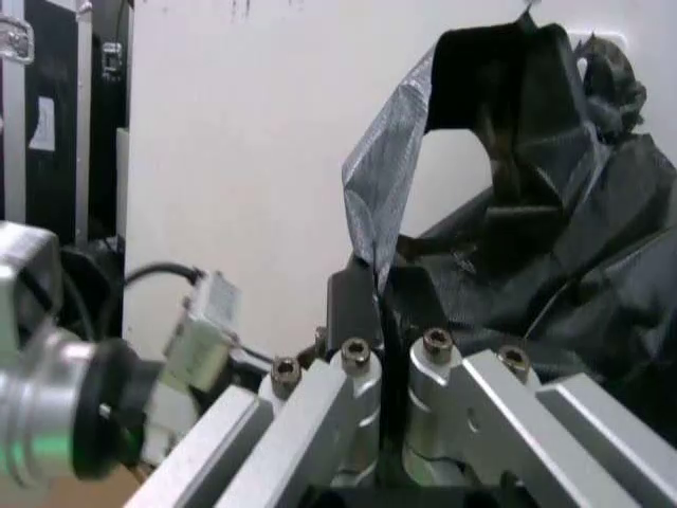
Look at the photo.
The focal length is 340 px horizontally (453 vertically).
**Can you tell me whether point (310, 271) or point (665, 53) is closer to the camera? Tell me briefly.**
It's point (665, 53).

**Which is at less depth: point (208, 196) or point (111, 228)? Tell me briefly.**
Point (208, 196) sits closer.

**Depth reading at point (273, 312) in mm? Tell me briefly.**
507 millimeters, roughly.

